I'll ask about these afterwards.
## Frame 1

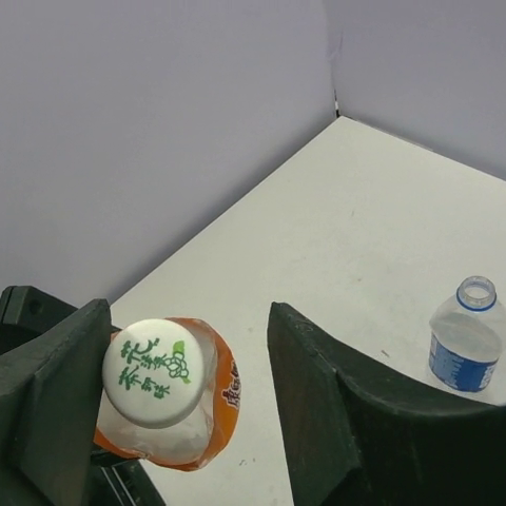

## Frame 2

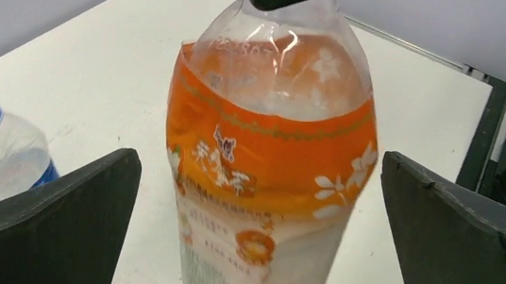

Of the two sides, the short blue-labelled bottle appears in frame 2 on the left.
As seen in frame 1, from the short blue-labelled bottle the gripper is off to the left.
